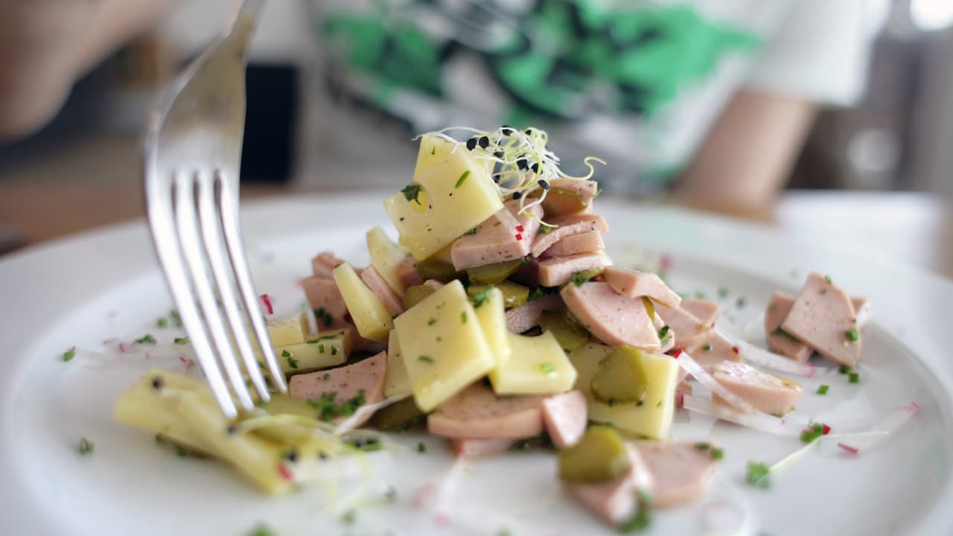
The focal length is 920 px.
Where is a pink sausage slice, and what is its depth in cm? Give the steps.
Location: (487, 415)
Opposite edges: (427, 417), (541, 415)
Apparent span = sqrt((541 - 427)^2 + (417 - 415)^2) = 114 px
Actual span: about 2.2 cm
Distance from the camera = focal length * actual span / apparent span = 920 * 2.2 / 114 = 17.8 cm
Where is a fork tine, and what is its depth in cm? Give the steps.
Location: (182, 286)
Opposite edges: (148, 173), (226, 416)
Apparent span = sqrt((226 - 148)^2 + (416 - 173)^2) = 255 px
Actual span: about 4.7 cm
Distance from the camera = focal length * actual span / apparent span = 920 * 4.7 / 255 = 17.0 cm
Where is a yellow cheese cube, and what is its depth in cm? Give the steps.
Location: (442, 345)
Opposite edges: (435, 406), (446, 284)
Apparent span = sqrt((446 - 435)^2 + (406 - 284)^2) = 122 px
Actual span: about 2.4 cm
Distance from the camera = focal length * actual span / apparent span = 920 * 2.4 / 122 = 18.1 cm
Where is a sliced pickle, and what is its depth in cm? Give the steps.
Location: (595, 457)
Opposite edges: (560, 469), (625, 447)
Apparent span = sqrt((625 - 560)^2 + (469 - 447)^2) = 69 px
Actual span: about 1.2 cm
Distance from the camera = focal length * actual span / apparent span = 920 * 1.2 / 69 = 16.0 cm
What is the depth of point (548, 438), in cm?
17.8
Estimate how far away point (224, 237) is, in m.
0.193
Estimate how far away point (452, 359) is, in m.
0.174
